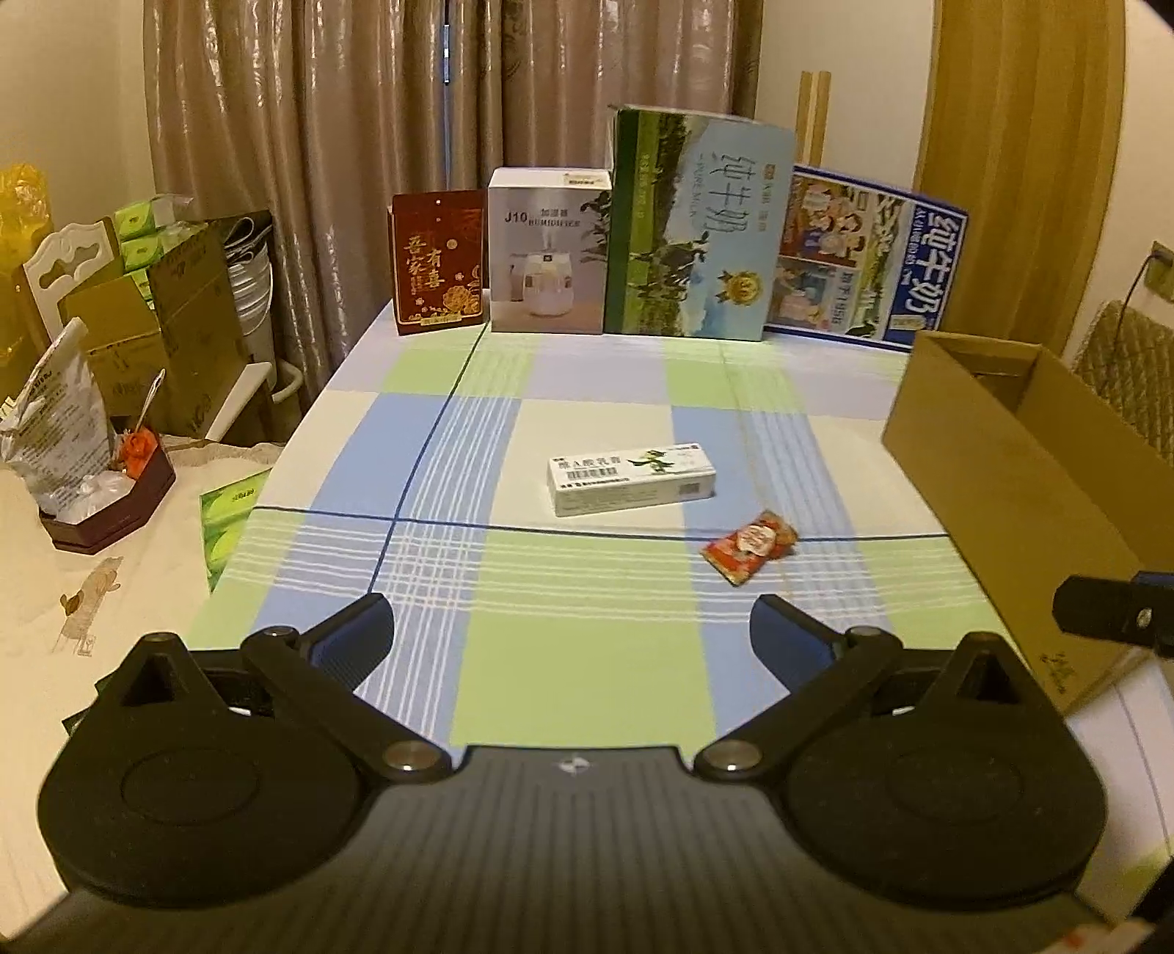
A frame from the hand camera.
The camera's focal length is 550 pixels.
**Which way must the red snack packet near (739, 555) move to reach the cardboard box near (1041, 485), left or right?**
right

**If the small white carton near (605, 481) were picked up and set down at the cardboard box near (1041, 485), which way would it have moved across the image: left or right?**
right

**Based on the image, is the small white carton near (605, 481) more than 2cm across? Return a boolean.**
True

